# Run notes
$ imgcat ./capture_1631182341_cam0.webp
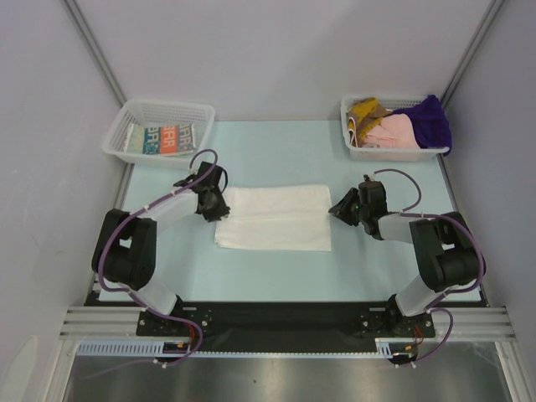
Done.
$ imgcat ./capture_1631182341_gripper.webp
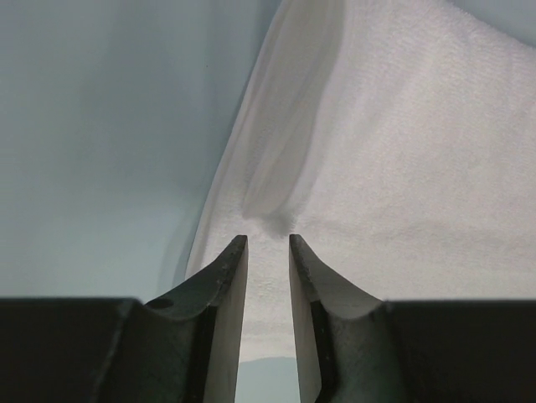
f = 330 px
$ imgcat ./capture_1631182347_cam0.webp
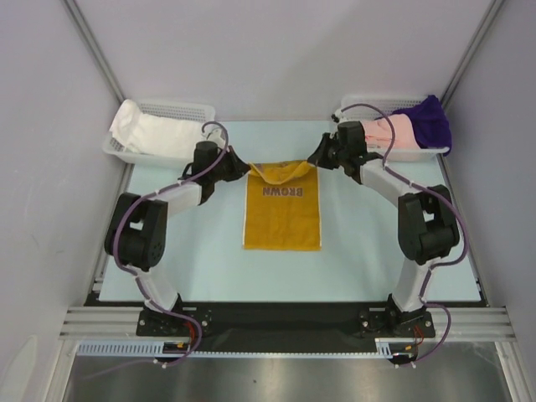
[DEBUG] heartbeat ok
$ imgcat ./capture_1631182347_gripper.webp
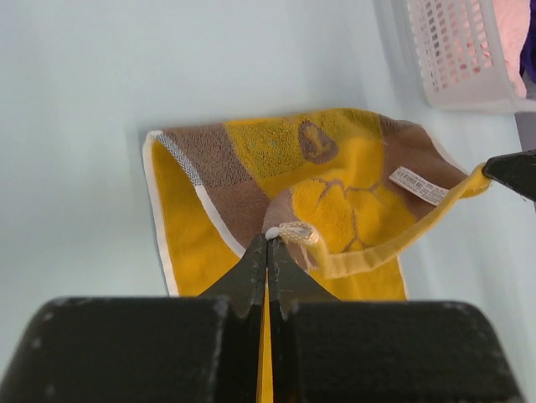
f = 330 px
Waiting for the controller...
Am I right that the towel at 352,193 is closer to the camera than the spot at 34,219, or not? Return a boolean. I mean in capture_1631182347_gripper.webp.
False
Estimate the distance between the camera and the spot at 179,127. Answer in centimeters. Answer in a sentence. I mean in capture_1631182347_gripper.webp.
Its depth is about 23.9 centimeters.
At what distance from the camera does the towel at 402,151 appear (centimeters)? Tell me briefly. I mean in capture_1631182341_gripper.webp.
Approximately 16.1 centimeters.
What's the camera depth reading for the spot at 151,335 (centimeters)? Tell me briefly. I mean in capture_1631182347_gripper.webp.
3.2 centimeters, roughly.
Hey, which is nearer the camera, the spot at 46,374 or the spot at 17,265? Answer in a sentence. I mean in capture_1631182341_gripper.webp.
It's the spot at 46,374.
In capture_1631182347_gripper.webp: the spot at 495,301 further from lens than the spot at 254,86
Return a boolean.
True
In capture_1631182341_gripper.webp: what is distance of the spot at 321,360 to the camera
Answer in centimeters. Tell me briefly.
Maybe 6.1 centimeters.
